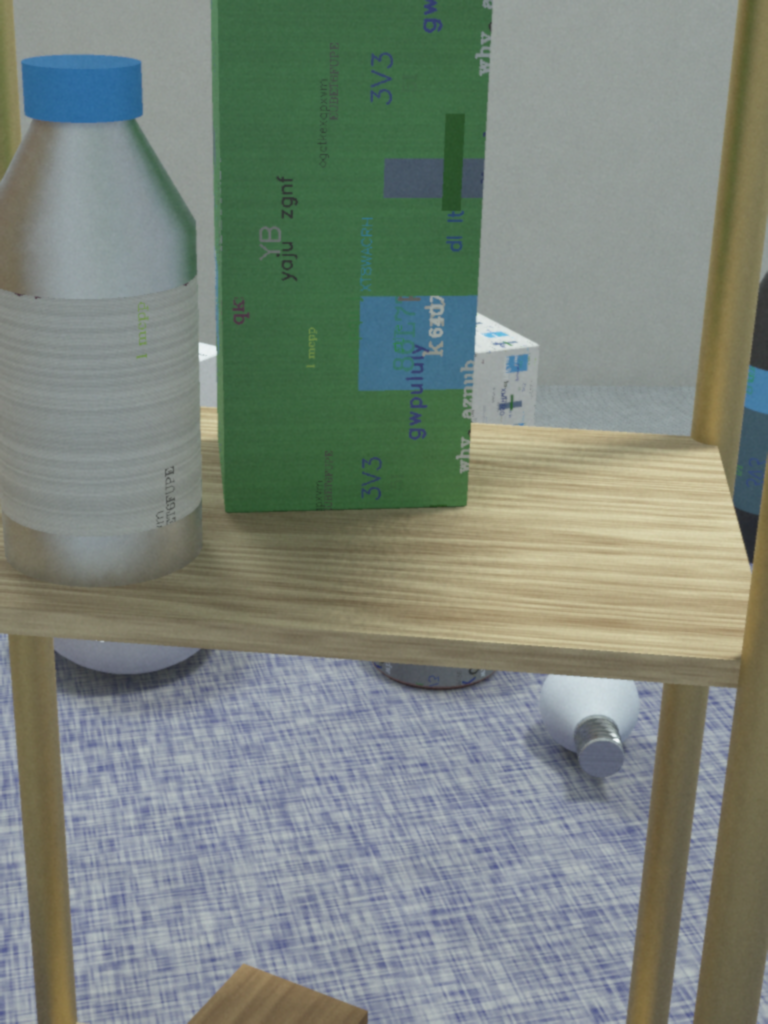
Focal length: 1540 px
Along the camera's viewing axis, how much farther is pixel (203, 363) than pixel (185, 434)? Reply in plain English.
Subtracting the depth of pixel (185, 434) from that of pixel (203, 363) gives 59.1 centimeters.

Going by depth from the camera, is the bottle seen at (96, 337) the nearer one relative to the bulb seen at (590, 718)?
Yes.

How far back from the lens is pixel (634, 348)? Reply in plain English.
Pixel (634, 348) has a depth from the camera of 430.6 centimeters.

